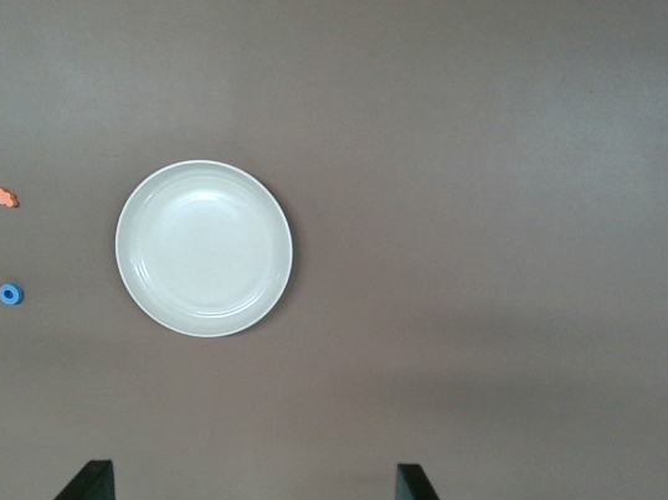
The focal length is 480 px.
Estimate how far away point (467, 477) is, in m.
0.614
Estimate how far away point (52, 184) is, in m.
0.550
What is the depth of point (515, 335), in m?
0.568
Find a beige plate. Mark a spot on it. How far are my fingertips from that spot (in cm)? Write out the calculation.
Where the fingertips would meet: pixel (259, 474), depth: about 16.4 cm
Beige plate: pixel (204, 266), depth: about 55.9 cm
Ahead = object depth - fingertip depth = 55.9 - 16.4 = 39.5 cm
Right of the fingertips: about -9.0 cm
Down from the fingertips: about -9.9 cm
Total distance = sqrt(ahead^2 + right^2 + down^2) = sqrt(39.5^2 + (-9.0)^2 + (-9.9)^2) = 41.7 cm
